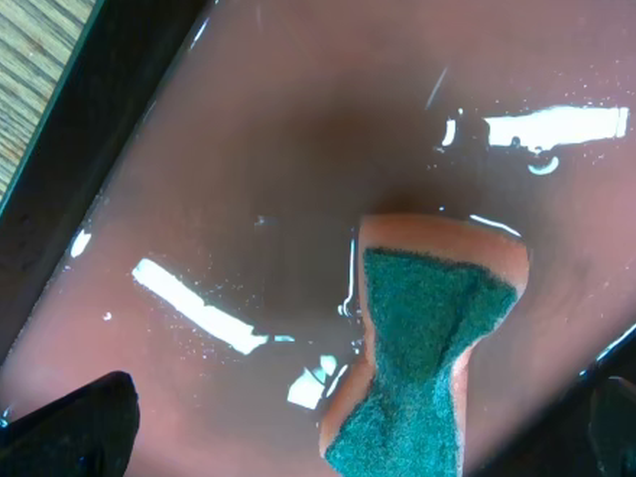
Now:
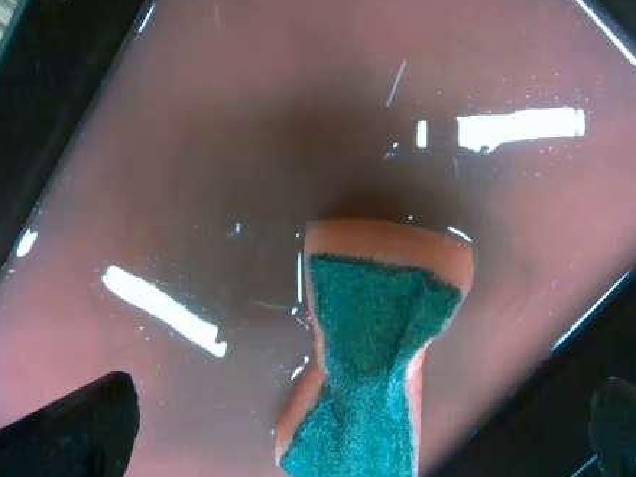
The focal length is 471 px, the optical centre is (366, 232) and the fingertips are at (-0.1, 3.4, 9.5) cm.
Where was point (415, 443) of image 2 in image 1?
[460, 441]
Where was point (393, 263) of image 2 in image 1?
[450, 259]
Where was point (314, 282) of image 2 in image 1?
[368, 276]
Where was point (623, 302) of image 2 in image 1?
out of view
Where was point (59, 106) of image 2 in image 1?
[128, 96]
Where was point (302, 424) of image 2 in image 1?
[350, 417]
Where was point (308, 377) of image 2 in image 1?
[357, 372]
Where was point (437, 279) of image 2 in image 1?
[493, 277]
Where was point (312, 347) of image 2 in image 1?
[362, 341]
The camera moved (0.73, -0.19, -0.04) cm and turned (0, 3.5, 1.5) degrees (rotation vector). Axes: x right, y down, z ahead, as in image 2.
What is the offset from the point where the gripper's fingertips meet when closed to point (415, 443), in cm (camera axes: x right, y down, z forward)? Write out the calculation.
In image 1: (460, 441)
Lens distortion: small
Without the rotation = (460, 441) rotated by (0, -3.5, -1.5) degrees = (436, 437)
Shift in x = 436 - 415 = 21 px
Pixels from centre = 436 - 366 = 70 px
Depth = (focal length · move right - pixels from centre · move ahead) / shift = (471 · 0.73 - 70 · (-0.04)) / 21 = (343.83 - (-2.8)) / 21 = 346.63 / 21 = 16.5 cm
Right of the camera = (x - centre x) · depth / focal length = (415 - 366) · 16.5 / 471 = 1.7 cm
Down from the camera = (y - centre y) · depth / focal length = (443 - 232) · 16.5 / 471 = 7.4 cm
Offset = (right, down, depth) - fingertips = (1.7, 7.4, 16.5) - (-0.1, 3.4, 9.5) = (1.8, 4.0, 7.0) cm
Would the fingertips close on that exact spot? no
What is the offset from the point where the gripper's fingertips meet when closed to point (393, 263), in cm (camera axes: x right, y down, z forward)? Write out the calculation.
In image 1: (450, 259)
Lens distortion: small
Without the rotation = (450, 259) rotated by (0, -3.5, -1.5) degrees = (421, 257)
Shift in x = 421 - 393 = 28 px
Pixels from centre = 421 - 366 = 55 px
Depth = (focal length · move right - pixels from centre · move ahead) / shift = (471 · 0.73 - 55 · (-0.04)) / 28 = (343.83 - (-2.2)) / 28 = 346.03 / 28 = 12.4 cm
Right of the camera = (x - centre x) · depth / focal length = (393 - 366) · 12.4 / 471 = 0.7 cm
Down from the camera = (y - centre y) · depth / focal length = (263 - 232) · 12.4 / 471 = 0.8 cm
Offset = (right, down, depth) - fingertips = (0.7, 0.8, 12.4) - (-0.1, 3.4, 9.5) = (0.8, -2.6, 2.9) cm
Would the fingertips close on that exact spot? no
